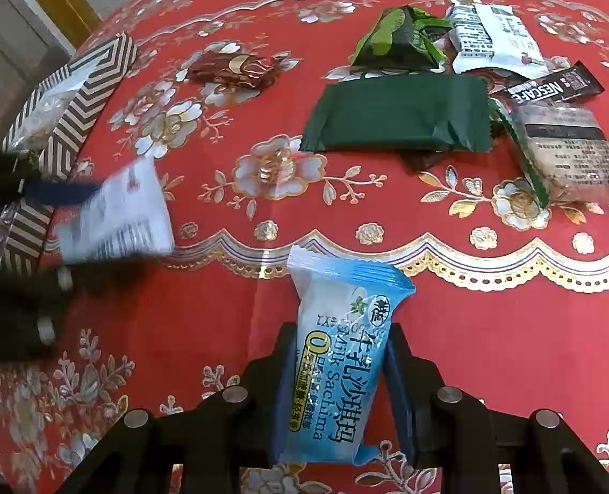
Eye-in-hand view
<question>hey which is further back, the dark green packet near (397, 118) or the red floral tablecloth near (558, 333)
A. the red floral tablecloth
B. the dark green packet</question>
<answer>B.</answer>
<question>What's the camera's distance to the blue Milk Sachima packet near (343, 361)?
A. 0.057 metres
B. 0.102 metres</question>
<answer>B.</answer>
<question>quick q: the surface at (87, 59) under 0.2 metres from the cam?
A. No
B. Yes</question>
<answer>A.</answer>
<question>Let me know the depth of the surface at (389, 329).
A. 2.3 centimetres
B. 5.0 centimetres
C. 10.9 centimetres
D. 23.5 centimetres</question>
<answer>C.</answer>
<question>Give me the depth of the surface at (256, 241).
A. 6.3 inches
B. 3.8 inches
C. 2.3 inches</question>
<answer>A.</answer>
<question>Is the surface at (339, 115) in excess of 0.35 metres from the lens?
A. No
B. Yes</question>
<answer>A.</answer>
